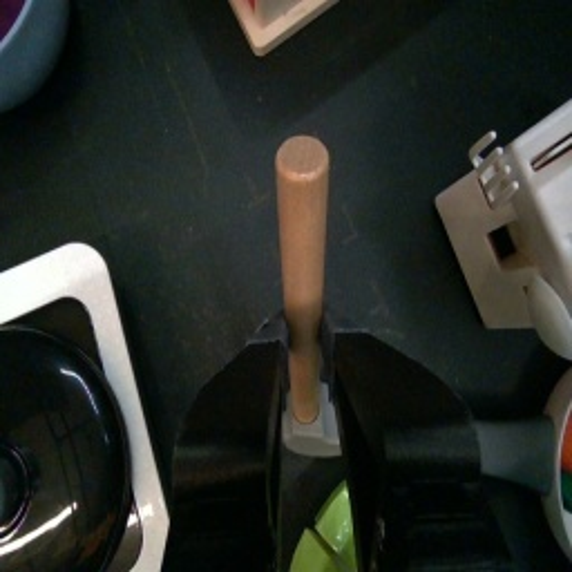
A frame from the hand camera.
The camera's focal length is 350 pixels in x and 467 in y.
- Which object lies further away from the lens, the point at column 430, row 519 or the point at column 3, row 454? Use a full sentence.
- As for the point at column 430, row 519 and the point at column 3, row 454, the farther away is the point at column 3, row 454.
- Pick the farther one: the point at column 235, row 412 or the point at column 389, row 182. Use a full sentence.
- Between the point at column 235, row 412 and the point at column 389, row 182, the more distant from the lens is the point at column 389, row 182.
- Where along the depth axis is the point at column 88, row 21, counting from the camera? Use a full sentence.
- From where the picture was taken, the point at column 88, row 21 is about 0.238 metres away.
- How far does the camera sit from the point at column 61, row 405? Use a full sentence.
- The distance between the lens and the point at column 61, row 405 is 0.171 metres.
